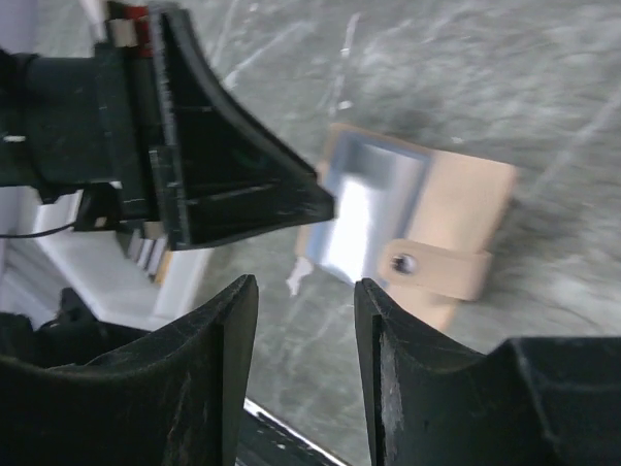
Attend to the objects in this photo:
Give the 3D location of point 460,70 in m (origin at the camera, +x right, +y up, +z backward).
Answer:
(0.092, 0.100, -0.246)

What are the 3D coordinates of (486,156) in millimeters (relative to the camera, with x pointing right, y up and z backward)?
(105, 46, -239)

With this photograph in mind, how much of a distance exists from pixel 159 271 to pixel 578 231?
34.2 cm

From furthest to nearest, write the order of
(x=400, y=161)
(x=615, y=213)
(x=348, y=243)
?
(x=348, y=243) > (x=400, y=161) > (x=615, y=213)

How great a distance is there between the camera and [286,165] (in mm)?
196

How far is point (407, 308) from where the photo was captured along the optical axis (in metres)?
0.270

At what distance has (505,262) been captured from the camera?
0.770 ft

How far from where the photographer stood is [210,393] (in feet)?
0.269

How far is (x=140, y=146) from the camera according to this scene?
0.171 meters

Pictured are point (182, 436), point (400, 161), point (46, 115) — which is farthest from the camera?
point (400, 161)

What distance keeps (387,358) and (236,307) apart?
0.164ft

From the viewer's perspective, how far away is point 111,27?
0.498 feet

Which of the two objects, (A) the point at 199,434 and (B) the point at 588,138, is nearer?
(A) the point at 199,434

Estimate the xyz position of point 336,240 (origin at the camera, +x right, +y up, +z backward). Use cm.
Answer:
(2.0, -0.6, -30.0)

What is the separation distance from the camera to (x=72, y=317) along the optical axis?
46.0 centimetres

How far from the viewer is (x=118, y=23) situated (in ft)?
0.498

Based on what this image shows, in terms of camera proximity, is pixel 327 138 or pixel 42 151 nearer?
pixel 42 151

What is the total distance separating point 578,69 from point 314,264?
20.6 centimetres

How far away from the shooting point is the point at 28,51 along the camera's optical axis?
0.576 meters

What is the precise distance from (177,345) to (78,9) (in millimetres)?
569

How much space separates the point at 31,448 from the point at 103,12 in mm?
160

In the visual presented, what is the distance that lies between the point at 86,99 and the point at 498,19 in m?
0.224

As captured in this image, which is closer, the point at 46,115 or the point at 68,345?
the point at 46,115
